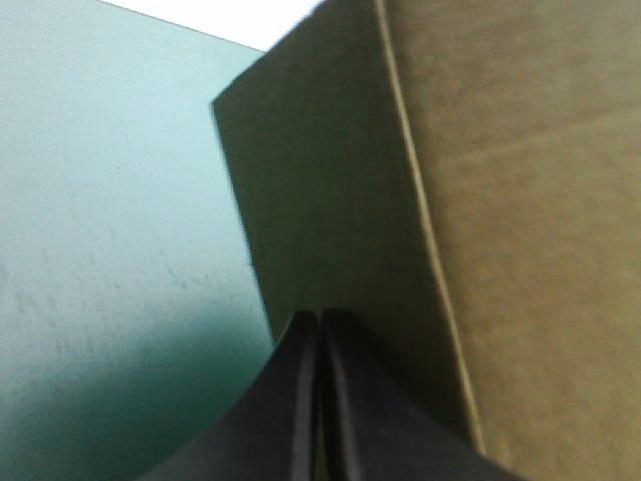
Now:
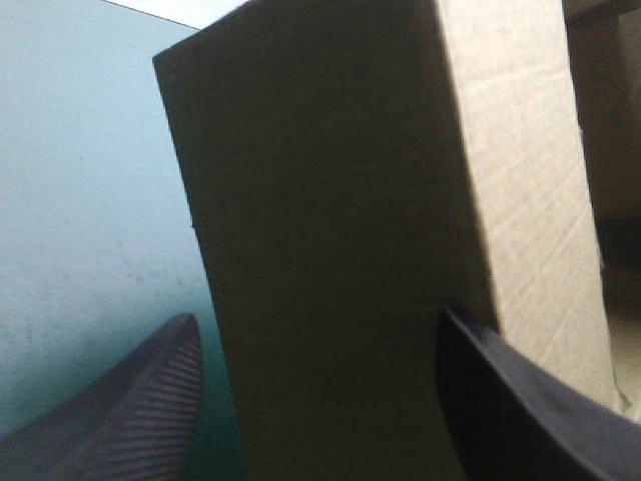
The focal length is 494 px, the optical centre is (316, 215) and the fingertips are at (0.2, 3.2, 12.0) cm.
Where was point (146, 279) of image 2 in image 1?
[190, 286]
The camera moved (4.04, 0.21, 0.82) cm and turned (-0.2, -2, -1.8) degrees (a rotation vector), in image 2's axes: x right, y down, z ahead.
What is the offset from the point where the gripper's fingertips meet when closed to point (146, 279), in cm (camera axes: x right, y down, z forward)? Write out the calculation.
Match in image 1: (190, 286)
Lens distortion: small
Corrected for the turn = (190, 286) rotated by (0.2, 2, 1.8) degrees = (206, 280)
Parallax in x = 206 - 146 = 60 px
Pixels from centre = 206 - 316 = -110 px
Depth = (focal length * move right - pixels from centre * move ahead) / parallax = (494 * 4.04 - (-110) * 0.82) / 60 = (1995.76 - (-90.2)) / 60 = 2085.96 / 60 = 34.8 cm
Right of the camera = (x - centre x) * depth / focal length = (146 - 316) * 34.8 / 494 = -12.0 cm
Down from the camera = (y - centre y) * depth / focal length = (279 - 215) * 34.8 / 494 = 4.5 cm
Offset = (right, down, depth) - fingertips = (-12.0, 4.5, 34.8) - (0.2, 3.2, 12.0) = (-12.2, 1.3, 22.8) cm
Between the fingers? no
